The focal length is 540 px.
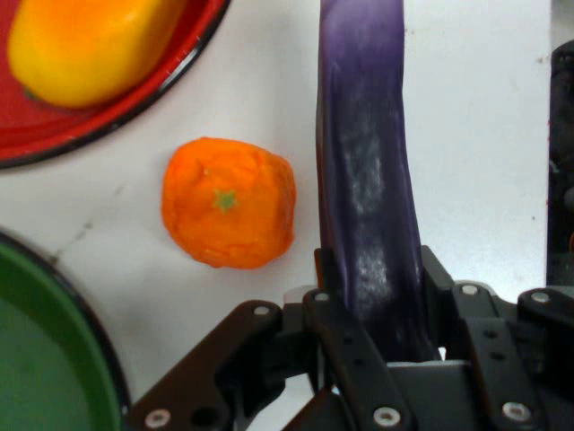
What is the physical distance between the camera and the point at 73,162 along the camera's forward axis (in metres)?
0.283

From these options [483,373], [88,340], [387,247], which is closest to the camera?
[483,373]

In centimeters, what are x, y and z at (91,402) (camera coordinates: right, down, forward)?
(-9.1, 8.8, 25.6)

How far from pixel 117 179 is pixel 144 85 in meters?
0.058

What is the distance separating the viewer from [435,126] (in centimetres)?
28.3

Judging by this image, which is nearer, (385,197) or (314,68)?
(385,197)

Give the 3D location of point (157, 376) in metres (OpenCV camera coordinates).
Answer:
(-0.064, 0.080, 0.270)

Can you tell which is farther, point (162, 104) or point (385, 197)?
point (162, 104)

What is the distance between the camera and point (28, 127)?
10.83 inches

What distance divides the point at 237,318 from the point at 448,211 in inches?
6.62

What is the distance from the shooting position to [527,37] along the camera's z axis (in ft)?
0.943

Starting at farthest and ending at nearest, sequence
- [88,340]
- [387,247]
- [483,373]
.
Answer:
[88,340] > [387,247] > [483,373]

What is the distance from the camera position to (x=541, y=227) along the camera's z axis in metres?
0.276

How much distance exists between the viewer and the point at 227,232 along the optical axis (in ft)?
0.734

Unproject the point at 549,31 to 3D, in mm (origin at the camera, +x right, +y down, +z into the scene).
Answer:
(138, -96, 288)

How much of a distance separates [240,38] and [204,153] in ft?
0.307

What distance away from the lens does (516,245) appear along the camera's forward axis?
0.275 meters

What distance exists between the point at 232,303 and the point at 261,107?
0.337 feet

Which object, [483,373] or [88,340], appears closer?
[483,373]

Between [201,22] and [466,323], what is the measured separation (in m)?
0.183

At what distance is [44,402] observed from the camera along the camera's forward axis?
262mm

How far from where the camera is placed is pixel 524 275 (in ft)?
0.897

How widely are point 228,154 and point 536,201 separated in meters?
0.161
